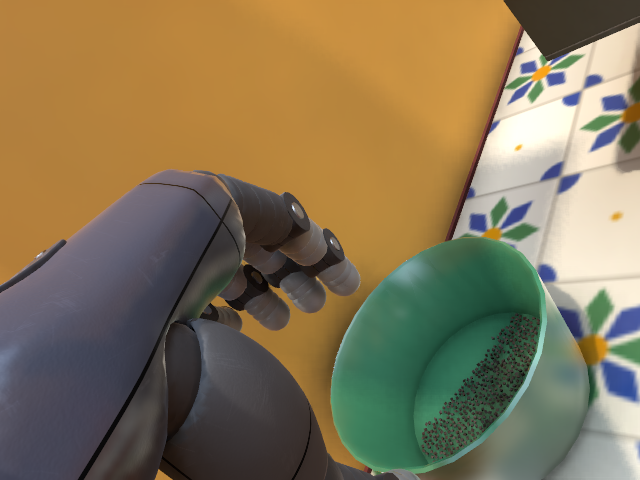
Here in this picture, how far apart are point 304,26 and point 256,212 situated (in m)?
0.350

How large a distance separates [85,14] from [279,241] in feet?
0.867

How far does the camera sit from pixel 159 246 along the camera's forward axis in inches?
4.14

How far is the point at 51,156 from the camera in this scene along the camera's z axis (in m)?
0.324

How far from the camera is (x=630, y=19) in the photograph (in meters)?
0.288

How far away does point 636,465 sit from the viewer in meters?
0.294

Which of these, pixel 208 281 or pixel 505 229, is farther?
pixel 505 229

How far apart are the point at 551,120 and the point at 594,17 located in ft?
0.788

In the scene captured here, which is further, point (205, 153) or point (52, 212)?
point (205, 153)

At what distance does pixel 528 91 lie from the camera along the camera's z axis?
0.580 meters

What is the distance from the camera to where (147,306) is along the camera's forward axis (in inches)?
3.67

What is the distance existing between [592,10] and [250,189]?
241 millimetres

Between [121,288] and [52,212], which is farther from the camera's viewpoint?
[52,212]

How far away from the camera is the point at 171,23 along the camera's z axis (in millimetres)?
385

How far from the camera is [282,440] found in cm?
10.3

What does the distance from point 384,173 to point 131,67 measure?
0.236 metres

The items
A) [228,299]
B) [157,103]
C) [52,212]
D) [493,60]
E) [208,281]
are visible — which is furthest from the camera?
[493,60]

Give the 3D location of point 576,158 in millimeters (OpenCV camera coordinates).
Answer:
(223, -71, 467)

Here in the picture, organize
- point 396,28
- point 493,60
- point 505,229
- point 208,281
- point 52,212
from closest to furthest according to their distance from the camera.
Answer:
point 208,281, point 52,212, point 505,229, point 396,28, point 493,60

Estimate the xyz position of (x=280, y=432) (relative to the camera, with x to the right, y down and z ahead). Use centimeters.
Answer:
(-0.8, 3.7, 10.2)

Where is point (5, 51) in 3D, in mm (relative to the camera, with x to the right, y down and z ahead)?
(-186, -111, 317)

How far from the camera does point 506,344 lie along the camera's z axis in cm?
39.5

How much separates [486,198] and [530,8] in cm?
24.2
